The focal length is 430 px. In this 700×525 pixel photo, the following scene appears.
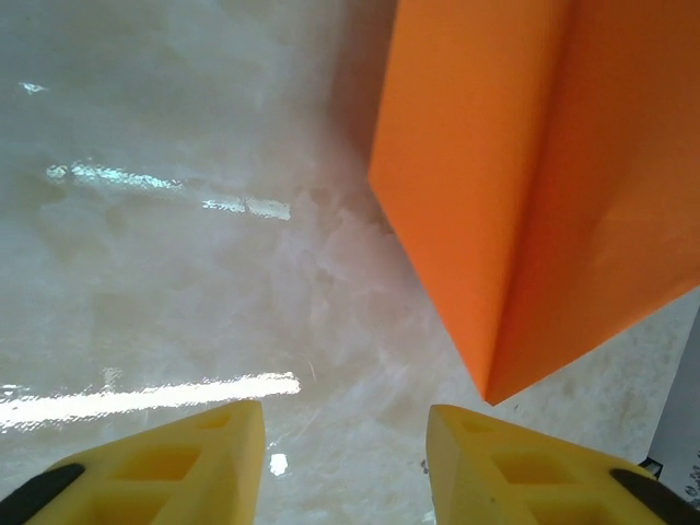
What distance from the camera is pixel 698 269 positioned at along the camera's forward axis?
0.145 meters

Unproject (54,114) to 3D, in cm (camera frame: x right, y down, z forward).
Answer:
(-8.1, -4.3, 11.9)

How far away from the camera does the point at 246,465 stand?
0.079m

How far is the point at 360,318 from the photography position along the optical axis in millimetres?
209

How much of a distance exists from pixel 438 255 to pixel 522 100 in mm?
63

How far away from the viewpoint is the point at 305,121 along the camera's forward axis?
0.165 metres

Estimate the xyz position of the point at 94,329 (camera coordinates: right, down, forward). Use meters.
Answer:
(-0.081, 0.021, 0.140)

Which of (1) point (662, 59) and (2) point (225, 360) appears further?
(2) point (225, 360)

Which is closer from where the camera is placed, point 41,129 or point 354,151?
point 41,129

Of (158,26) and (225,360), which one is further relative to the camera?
(225,360)

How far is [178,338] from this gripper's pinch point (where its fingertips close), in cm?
8.8

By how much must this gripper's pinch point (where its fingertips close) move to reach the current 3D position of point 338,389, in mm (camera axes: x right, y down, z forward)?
(-3, 27, 118)

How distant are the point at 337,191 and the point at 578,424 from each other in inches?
15.06

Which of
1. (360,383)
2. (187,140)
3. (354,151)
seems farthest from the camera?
(360,383)

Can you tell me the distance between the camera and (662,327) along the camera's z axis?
1.650ft

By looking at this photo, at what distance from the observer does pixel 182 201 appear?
5.73 inches

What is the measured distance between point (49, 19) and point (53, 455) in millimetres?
133

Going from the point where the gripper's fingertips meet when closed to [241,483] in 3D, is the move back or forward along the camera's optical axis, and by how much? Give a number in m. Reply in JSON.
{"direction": "back", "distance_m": 0.018}

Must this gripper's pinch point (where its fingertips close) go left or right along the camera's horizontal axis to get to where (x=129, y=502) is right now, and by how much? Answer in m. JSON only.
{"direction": "left", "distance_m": 0.030}

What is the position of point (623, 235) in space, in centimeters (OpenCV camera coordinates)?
(10.0, -1.1, 15.2)

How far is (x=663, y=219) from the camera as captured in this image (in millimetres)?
144

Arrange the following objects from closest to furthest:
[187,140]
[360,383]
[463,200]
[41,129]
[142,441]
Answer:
[142,441] < [41,129] < [187,140] < [463,200] < [360,383]

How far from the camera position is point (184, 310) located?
15.6 centimetres

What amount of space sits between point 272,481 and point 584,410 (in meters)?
0.350

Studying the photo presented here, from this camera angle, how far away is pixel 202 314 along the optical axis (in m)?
0.161

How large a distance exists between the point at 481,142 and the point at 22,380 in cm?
17.1

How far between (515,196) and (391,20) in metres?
0.088
